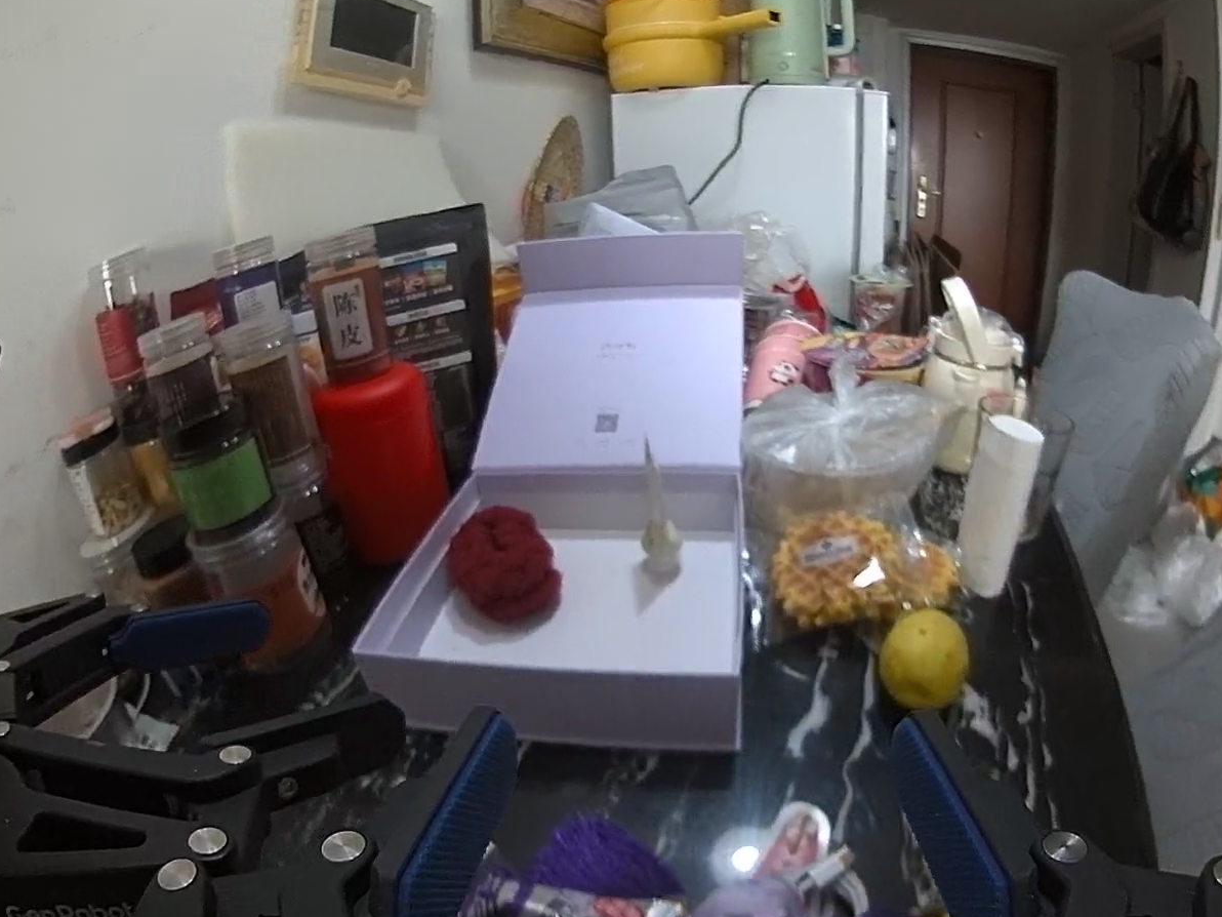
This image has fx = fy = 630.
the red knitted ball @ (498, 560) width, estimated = 6.9 cm.
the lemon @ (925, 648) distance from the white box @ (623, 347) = 37.6 cm.
